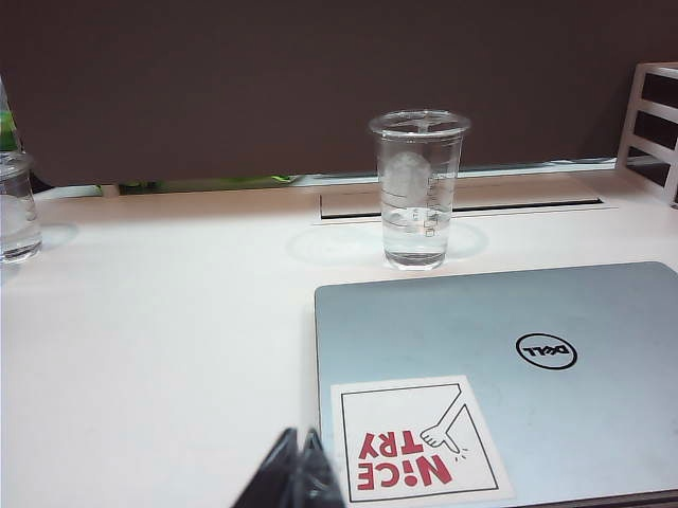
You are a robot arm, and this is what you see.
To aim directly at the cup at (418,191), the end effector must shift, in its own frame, down.
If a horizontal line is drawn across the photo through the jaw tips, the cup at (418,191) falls above it.
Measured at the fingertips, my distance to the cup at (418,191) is 374 mm.
